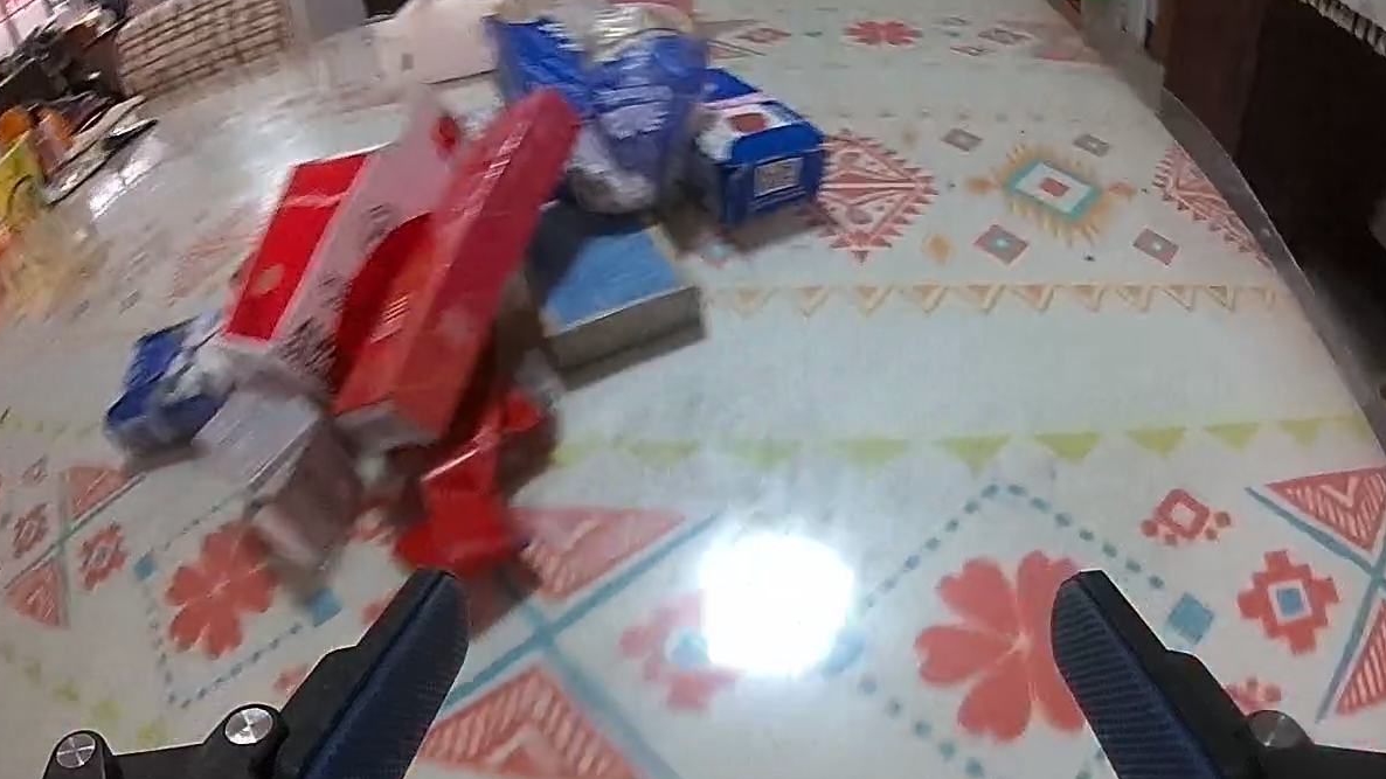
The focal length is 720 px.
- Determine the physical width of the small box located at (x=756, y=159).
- 5.4 centimetres
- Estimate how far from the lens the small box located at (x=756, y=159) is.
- 27.1 centimetres
